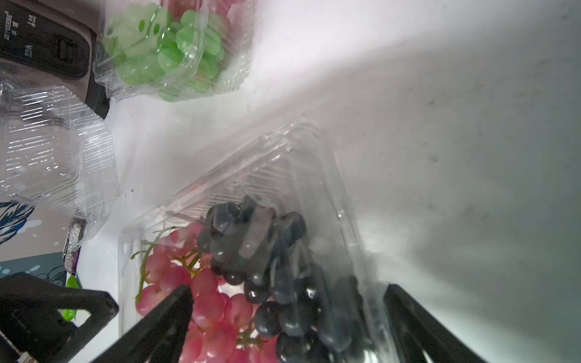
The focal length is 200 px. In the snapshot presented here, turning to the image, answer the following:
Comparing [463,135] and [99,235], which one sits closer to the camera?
[463,135]

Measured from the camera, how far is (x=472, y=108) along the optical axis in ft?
0.332

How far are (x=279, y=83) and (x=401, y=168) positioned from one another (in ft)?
0.363

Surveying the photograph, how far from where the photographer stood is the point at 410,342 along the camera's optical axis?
8.1 centimetres

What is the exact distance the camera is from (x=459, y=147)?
103 mm

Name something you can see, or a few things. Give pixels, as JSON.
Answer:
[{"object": "clear lid", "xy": [292, 157]}]

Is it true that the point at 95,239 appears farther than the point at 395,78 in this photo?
Yes

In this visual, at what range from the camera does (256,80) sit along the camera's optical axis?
182 millimetres

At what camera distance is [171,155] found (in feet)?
0.831

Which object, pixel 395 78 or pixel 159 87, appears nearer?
pixel 395 78

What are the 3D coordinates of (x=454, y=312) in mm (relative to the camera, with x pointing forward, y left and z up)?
(101, -83, -62)

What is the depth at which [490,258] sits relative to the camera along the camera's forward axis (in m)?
0.096

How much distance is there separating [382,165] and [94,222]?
519mm

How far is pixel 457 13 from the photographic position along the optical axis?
0.107m

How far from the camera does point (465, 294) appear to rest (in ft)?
0.327

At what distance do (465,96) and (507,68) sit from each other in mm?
18

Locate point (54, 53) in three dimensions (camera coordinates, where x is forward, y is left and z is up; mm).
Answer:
(310, 357, 179)
